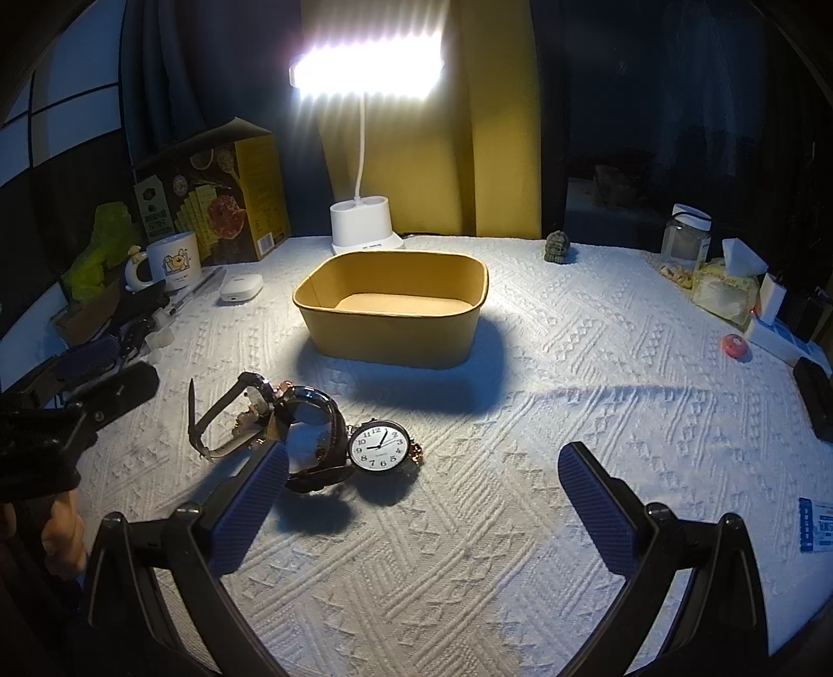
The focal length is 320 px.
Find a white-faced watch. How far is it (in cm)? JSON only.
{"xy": [380, 447], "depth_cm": 18.8}
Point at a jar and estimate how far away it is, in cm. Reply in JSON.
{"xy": [686, 240], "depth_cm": 31.5}
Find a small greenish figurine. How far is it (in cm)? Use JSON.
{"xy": [556, 250], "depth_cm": 39.2}
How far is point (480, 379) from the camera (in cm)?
24.6
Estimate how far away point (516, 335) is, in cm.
28.7
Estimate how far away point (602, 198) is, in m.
0.453
